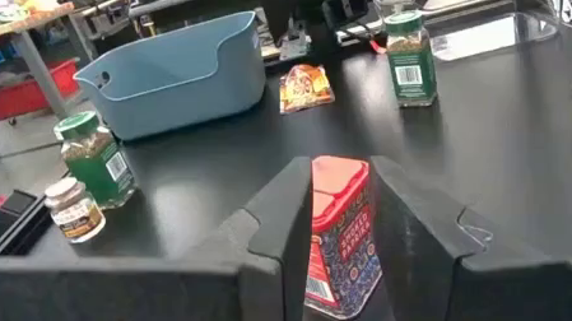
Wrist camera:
Which is closer to where the photo was taken from, the green-capped jar at (91, 154) or the red spice box at (343, 269)?
I'd say the red spice box.
Give me a length estimate for the green-capped jar at (91, 154). Report lengths in m.
Roughly 0.114 metres at its longest.
